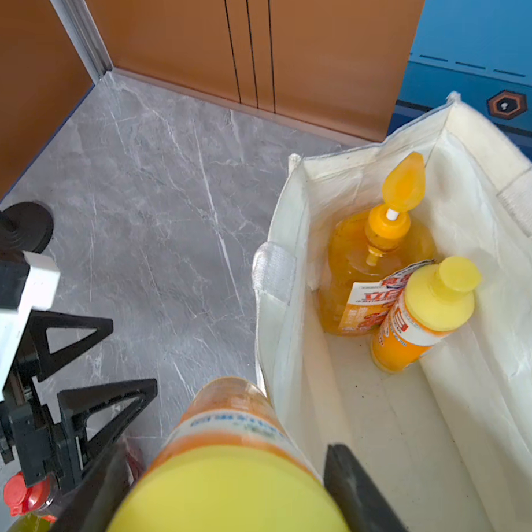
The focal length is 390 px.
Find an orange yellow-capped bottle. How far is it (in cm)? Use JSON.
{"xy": [376, 242], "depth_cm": 34.7}
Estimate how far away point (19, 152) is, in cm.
75.9
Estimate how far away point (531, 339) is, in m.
0.278
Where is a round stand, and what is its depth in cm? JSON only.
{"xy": [29, 237], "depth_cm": 65.4}
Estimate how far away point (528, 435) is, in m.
0.296
